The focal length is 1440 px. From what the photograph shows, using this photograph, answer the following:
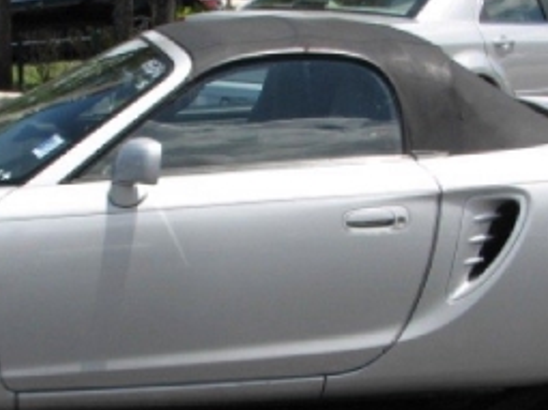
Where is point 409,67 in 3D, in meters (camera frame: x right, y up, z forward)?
(0.48, 0.49, 5.15)

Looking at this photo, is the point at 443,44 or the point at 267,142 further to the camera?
the point at 443,44

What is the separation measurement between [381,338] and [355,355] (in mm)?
105

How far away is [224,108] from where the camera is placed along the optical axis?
496 cm

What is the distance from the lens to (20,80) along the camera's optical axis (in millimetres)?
15409

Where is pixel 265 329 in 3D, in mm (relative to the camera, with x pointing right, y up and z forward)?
(-29, -415, 4769)

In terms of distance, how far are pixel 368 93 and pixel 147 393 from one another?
1320 mm

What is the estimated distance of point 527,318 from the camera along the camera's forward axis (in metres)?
4.95

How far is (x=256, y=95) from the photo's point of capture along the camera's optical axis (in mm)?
5023

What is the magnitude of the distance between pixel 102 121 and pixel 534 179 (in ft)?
4.91

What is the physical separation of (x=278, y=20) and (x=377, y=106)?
0.57 m

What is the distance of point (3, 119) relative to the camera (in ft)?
17.7

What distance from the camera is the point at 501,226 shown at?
4.99 meters

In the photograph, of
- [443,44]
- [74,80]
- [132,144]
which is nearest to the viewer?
[132,144]

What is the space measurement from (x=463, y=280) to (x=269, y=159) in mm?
776

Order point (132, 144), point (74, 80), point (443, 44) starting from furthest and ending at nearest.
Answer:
point (443, 44) > point (74, 80) > point (132, 144)

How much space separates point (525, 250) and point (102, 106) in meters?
1.54

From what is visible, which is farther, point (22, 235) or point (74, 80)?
point (74, 80)

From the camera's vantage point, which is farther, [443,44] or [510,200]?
[443,44]

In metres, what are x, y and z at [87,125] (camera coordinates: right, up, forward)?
(-0.64, 0.27, 4.89)

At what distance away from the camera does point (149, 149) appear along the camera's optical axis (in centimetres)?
454

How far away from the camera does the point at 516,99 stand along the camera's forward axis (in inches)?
220

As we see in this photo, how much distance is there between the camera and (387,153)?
5.02 meters
